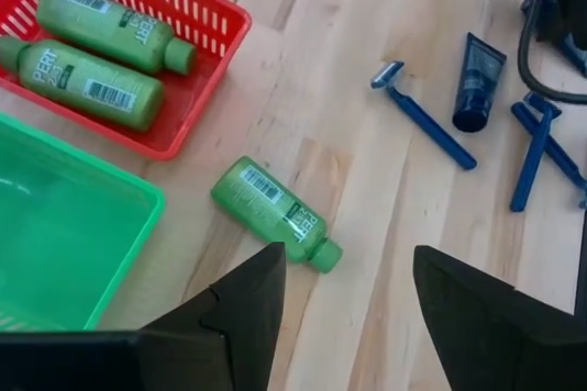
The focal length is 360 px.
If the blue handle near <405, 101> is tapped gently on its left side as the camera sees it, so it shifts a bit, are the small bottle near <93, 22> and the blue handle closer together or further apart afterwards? Further apart.
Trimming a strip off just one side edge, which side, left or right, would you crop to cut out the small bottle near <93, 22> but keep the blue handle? Left.
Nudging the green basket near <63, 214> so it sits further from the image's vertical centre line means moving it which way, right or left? Left.
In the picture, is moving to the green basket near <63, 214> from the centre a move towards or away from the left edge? Towards.
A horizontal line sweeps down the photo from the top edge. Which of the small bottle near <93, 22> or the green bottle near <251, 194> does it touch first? The small bottle.
